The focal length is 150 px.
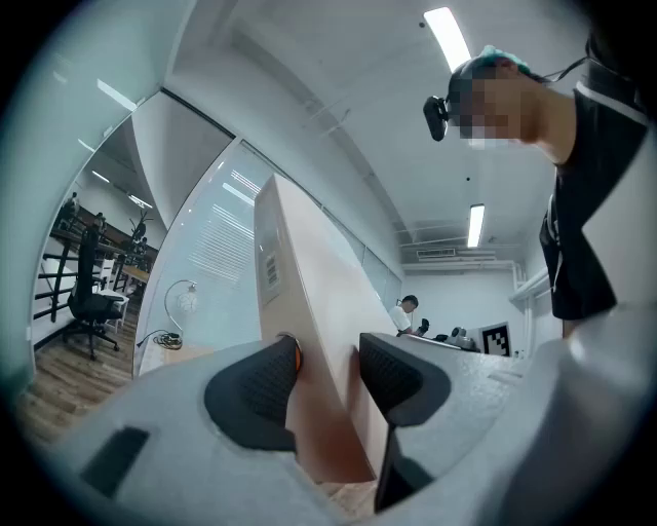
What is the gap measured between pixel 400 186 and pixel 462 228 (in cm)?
179.9

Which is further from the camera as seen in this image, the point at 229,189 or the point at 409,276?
the point at 409,276

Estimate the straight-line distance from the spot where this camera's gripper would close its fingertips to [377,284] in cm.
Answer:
286.5

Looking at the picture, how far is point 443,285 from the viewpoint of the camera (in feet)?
11.142

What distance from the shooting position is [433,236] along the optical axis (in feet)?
10.918

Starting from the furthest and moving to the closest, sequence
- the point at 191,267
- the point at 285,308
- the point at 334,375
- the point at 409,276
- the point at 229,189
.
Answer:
the point at 409,276 → the point at 229,189 → the point at 191,267 → the point at 285,308 → the point at 334,375

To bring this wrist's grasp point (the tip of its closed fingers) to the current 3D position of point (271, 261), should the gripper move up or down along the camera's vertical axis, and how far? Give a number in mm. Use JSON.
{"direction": "up", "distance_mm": 53}

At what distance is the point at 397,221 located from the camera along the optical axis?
3418 mm

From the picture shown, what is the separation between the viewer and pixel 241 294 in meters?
1.104

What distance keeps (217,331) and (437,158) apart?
127.25 inches

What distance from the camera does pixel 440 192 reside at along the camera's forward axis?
2250 millimetres

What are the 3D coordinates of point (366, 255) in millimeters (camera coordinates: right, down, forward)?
(639, -88, 2563)

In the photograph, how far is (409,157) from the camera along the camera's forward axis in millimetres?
1905

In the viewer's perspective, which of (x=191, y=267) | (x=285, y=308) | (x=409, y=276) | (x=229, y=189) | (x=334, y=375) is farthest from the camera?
(x=409, y=276)

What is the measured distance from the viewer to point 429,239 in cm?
346.9

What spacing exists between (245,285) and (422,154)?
2.728 metres

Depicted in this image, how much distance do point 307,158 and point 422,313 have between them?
3.981 m

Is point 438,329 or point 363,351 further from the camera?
point 438,329

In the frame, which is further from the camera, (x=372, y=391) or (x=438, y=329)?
(x=438, y=329)

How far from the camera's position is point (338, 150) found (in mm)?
2118

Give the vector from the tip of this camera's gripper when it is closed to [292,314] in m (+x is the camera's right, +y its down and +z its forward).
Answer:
(-0.033, -0.017, -0.010)

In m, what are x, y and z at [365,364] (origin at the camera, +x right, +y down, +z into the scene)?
(0.023, 0.066, 0.086)

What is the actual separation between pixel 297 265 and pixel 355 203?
8.183ft

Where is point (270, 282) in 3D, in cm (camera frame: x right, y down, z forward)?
(-4.6, 1.7, 11.7)

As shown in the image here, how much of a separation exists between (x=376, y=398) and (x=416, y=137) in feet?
8.441

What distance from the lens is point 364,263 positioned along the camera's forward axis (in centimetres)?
249.8

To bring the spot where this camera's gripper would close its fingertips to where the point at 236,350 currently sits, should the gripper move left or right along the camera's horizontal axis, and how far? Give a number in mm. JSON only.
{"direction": "left", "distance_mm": 50}
